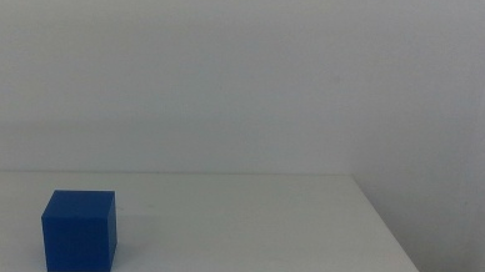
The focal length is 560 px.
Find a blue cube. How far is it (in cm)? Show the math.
Pixel: (79, 228)
Edge pixels: (78, 191), (78, 271)
Apparent size = 271 - 191 = 80 px
Real size: about 6.7 cm
Depth = focal length * real size / apparent size = 560 * 6.7 / 80 = 46.9 cm
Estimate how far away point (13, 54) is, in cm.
60.6
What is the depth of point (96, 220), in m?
0.44
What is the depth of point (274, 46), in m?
0.61
